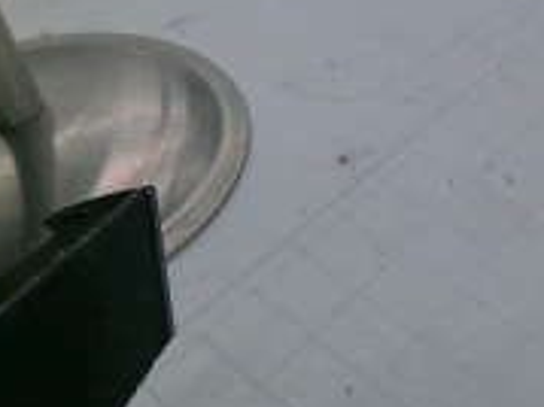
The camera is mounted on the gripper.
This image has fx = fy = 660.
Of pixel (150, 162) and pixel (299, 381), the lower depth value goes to pixel (299, 381).
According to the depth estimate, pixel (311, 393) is 17.6 centimetres from the camera.
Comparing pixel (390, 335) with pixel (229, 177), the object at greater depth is pixel (229, 177).
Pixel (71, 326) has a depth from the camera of 7.7 centimetres.
